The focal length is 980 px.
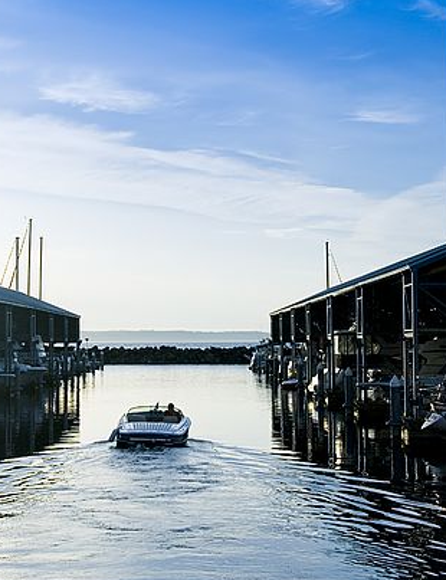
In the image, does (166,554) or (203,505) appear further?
(203,505)

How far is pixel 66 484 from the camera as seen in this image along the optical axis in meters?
28.9

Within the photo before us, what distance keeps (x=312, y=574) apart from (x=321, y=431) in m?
28.9

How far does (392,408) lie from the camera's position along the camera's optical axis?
148ft

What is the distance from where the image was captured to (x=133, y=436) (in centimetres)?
3710

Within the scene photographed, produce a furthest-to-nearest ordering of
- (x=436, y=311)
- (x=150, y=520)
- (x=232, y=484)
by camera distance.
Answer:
(x=436, y=311) > (x=232, y=484) > (x=150, y=520)

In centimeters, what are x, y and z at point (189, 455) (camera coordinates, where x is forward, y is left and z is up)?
(3564, 123, -601)

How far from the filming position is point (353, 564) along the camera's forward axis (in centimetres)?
1879

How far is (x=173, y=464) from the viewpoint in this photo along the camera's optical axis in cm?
3330

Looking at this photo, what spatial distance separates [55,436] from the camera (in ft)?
144

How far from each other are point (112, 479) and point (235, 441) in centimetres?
1330

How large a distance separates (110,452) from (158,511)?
12.2 metres

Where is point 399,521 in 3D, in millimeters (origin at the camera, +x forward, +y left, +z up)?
(22920, -4111, -5401)

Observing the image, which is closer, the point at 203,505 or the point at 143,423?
the point at 203,505

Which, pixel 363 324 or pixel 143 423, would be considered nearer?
pixel 143 423

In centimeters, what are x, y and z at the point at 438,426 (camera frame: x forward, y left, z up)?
(3765, -826, -525)

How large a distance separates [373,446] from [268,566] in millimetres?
21455

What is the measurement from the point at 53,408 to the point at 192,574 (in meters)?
46.7

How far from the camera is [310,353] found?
260 ft

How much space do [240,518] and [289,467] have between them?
1005 cm

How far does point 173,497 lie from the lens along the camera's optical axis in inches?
1042

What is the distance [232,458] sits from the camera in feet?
116

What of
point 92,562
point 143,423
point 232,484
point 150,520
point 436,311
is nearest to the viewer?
point 92,562
